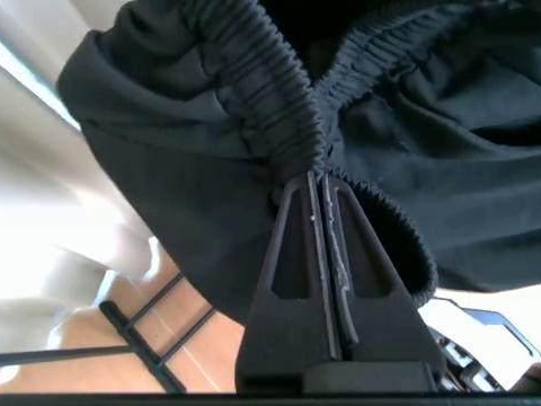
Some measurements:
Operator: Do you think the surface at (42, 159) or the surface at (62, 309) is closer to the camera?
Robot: surface at (42, 159)
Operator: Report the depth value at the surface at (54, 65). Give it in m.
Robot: 0.59
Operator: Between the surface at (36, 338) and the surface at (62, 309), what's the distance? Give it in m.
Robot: 0.11
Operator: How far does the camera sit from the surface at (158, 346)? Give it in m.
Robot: 1.21
